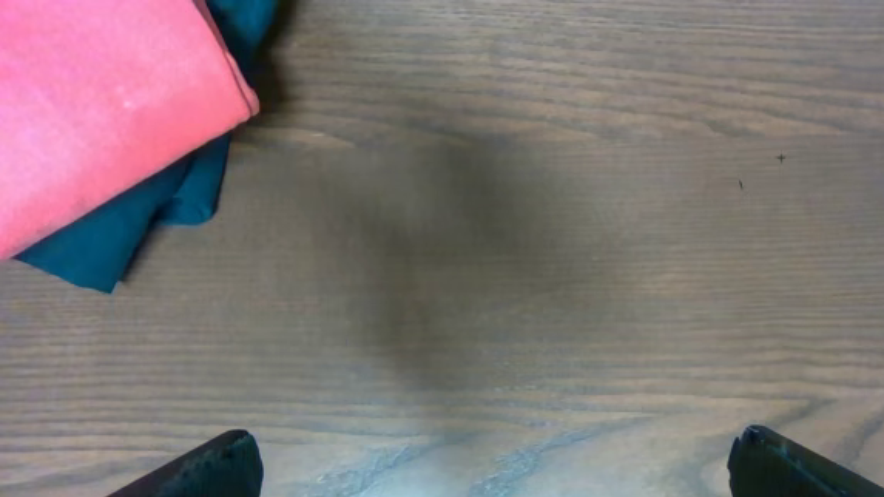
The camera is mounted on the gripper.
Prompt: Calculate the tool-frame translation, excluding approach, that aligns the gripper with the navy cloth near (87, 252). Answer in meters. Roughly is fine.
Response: Left by 0.21 meters / down by 0.03 meters

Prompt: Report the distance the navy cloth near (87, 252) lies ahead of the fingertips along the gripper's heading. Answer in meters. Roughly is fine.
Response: 0.16 meters

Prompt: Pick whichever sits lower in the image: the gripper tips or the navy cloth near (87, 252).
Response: The gripper tips

